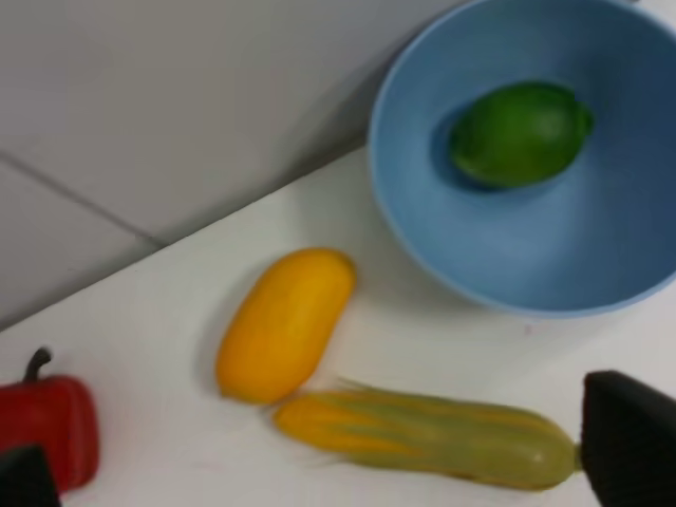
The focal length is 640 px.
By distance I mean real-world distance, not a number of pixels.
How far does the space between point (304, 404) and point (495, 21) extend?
0.885ft

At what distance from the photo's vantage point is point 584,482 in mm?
399

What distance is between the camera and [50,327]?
478mm

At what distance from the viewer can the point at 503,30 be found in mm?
414

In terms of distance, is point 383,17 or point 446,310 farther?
point 446,310

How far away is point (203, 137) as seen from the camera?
0.395 metres

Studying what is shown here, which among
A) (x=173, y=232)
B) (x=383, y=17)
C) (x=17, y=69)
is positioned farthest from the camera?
(x=173, y=232)

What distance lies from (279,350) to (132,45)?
191 mm

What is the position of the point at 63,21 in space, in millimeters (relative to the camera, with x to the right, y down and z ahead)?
(-116, -97, 267)

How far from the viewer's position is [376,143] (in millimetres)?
393

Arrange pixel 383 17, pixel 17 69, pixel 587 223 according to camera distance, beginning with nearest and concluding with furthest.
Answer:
pixel 17 69 < pixel 383 17 < pixel 587 223

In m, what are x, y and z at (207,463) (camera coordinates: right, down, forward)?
(-0.093, 0.140, 0.439)

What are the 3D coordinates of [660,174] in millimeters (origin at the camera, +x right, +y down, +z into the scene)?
(199, -52, 407)

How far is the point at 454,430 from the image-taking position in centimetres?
37.7

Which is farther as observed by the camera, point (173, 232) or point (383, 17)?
point (173, 232)

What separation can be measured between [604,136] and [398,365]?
0.207 m

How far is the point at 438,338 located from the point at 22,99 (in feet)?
0.926

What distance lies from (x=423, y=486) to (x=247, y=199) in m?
0.238

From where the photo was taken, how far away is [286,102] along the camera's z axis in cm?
40.4

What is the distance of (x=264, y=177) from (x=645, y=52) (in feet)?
0.871

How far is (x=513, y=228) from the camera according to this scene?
43.7 centimetres

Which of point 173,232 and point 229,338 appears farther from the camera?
point 173,232

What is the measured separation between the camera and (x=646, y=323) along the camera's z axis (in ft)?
1.362
